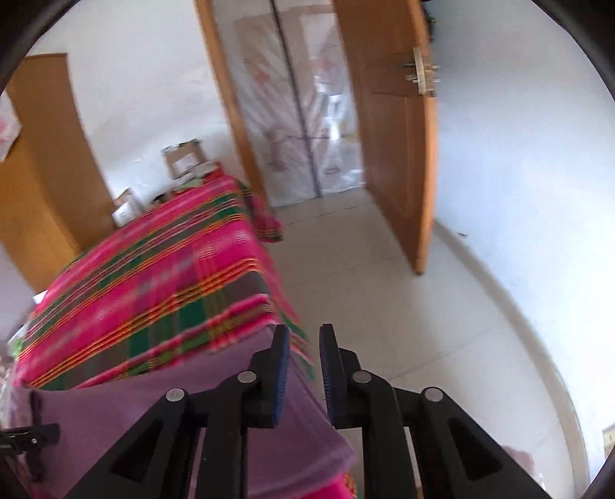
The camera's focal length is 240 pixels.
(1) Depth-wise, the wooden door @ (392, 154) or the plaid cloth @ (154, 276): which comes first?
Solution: plaid cloth
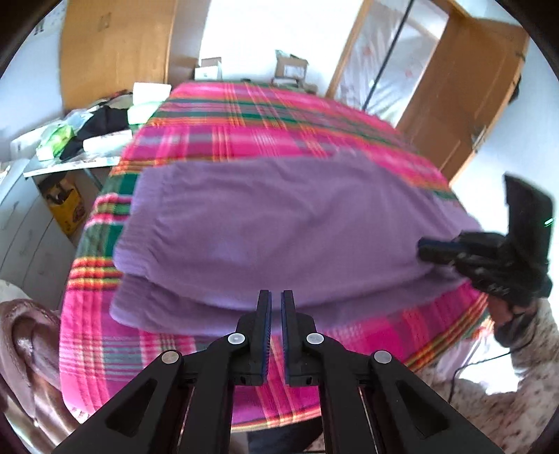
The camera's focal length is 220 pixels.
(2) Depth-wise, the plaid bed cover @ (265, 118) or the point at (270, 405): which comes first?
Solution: point at (270, 405)
